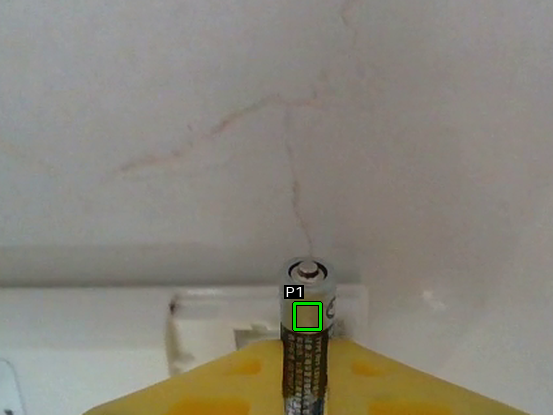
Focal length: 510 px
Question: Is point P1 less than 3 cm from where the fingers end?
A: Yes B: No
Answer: A

